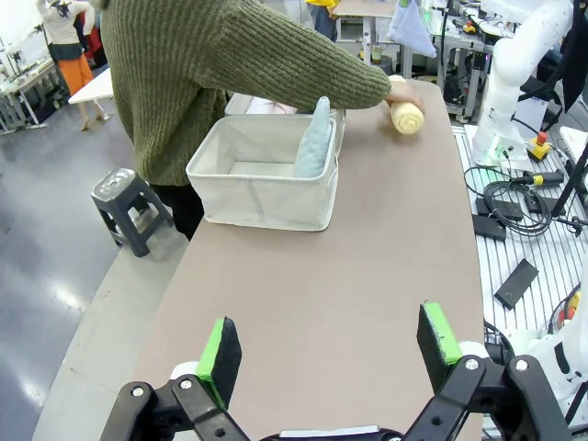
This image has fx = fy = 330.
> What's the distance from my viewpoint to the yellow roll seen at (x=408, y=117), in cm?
79.4 cm
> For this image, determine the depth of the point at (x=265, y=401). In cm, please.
46.8 cm
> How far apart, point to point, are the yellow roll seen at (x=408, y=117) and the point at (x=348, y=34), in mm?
3685 mm
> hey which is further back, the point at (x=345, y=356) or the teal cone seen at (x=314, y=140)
The teal cone seen at (x=314, y=140)
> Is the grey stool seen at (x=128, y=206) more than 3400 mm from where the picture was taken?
No
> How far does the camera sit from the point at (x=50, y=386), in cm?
130.7 cm
